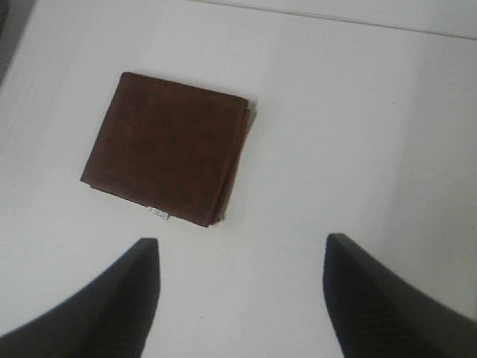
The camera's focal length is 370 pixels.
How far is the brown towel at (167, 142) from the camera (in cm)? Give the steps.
Physical size ≈ 17.1 cm
Endpoints: (103, 120), (236, 166)
Size in the image = √((236 - 103)² + (166 - 120)²) = 141 px
Distance from the camera = focal length · physical size / size in the image = 370 · 17.1 / 141 = 44.9 cm
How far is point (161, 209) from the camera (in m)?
0.41
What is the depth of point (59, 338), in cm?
6.6
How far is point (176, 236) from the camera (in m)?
0.42
